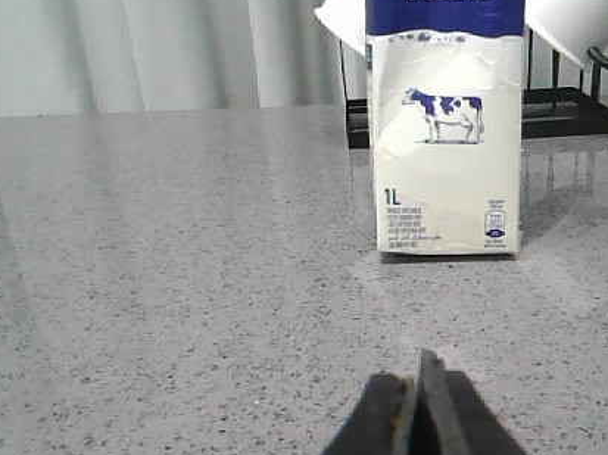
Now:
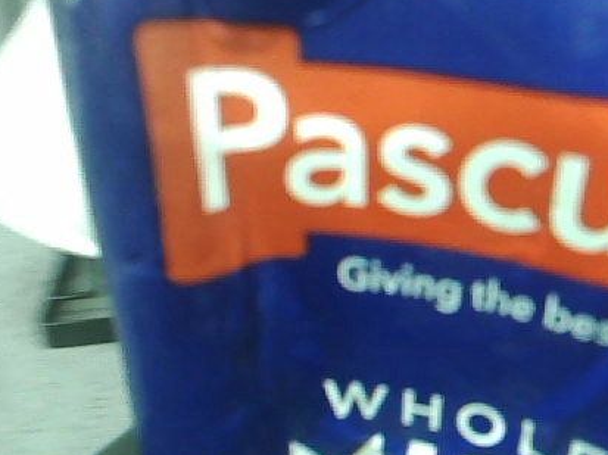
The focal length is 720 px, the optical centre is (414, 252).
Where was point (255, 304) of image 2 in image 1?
out of view
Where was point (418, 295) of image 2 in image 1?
out of view
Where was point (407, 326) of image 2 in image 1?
out of view
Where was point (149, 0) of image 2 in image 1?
out of view
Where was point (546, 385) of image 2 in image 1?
out of view
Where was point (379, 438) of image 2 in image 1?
out of view
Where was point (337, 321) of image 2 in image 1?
out of view
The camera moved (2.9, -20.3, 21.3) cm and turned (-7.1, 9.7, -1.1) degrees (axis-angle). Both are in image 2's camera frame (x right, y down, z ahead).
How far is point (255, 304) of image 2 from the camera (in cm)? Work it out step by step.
Same point in image 1: out of view, so can't triangulate
Depth by eye: about 6.3 cm
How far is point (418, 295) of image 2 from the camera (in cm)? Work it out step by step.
Same point in image 1: out of view, so can't triangulate
Depth by eye: about 6.1 cm
